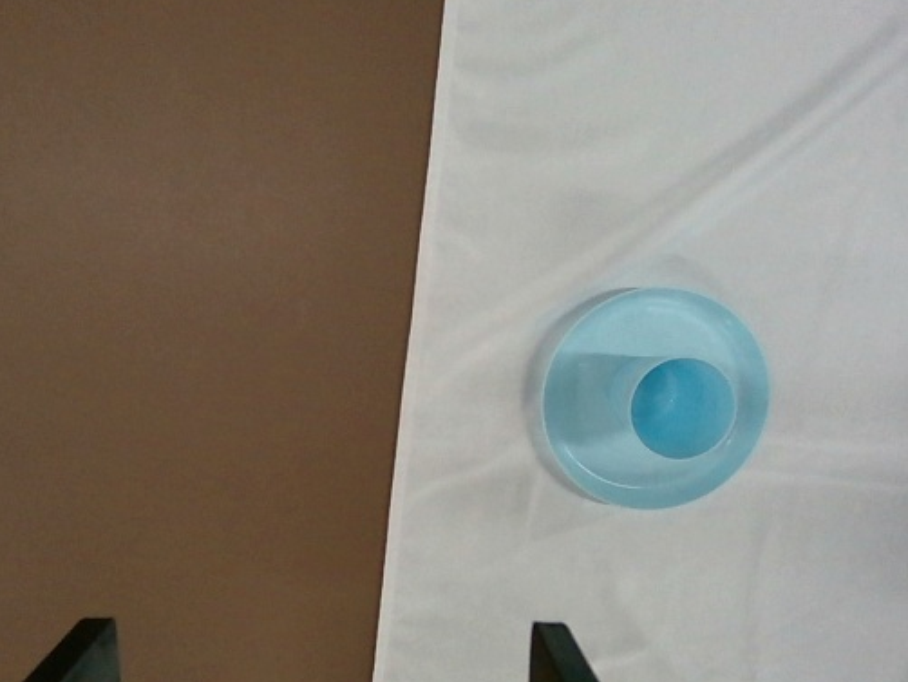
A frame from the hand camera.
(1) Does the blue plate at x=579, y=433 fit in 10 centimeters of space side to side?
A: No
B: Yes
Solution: A
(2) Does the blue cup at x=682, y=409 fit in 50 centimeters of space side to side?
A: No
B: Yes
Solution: B
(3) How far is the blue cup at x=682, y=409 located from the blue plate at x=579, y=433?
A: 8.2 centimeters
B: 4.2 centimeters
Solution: A
